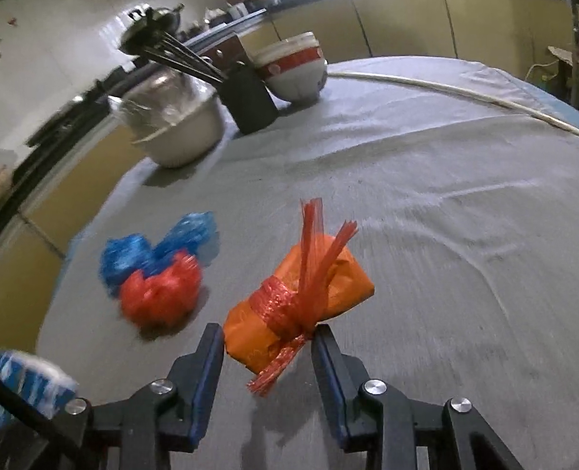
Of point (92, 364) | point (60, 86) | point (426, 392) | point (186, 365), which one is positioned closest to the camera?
point (186, 365)

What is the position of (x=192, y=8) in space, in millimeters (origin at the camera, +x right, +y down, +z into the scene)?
(-568, -1460, 1386)

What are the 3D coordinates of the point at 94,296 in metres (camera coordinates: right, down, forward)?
(-0.255, 0.078, 0.320)

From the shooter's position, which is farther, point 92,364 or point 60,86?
point 60,86

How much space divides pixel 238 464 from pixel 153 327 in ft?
0.51

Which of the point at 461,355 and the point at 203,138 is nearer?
the point at 461,355

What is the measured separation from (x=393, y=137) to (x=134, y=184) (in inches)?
18.30

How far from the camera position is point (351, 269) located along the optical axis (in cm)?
12.4

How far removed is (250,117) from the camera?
0.45 meters

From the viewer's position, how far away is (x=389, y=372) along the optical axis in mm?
159

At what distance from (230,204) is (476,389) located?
304 mm

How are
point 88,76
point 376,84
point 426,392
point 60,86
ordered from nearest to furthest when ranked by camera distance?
point 426,392 < point 376,84 < point 60,86 < point 88,76

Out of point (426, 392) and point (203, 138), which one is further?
point (203, 138)

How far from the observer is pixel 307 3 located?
1.09 meters

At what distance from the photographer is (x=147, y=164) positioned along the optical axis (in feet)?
1.85

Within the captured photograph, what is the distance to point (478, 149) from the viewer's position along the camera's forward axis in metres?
0.26

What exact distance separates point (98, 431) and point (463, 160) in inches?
13.06

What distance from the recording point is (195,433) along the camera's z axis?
65 millimetres

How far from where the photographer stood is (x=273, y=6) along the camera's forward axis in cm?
115.6

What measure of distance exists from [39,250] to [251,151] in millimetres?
498

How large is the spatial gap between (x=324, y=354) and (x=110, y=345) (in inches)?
10.22

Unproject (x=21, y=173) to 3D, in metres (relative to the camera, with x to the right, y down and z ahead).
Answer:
(-0.922, -0.239, 0.695)

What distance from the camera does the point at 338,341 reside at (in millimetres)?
186
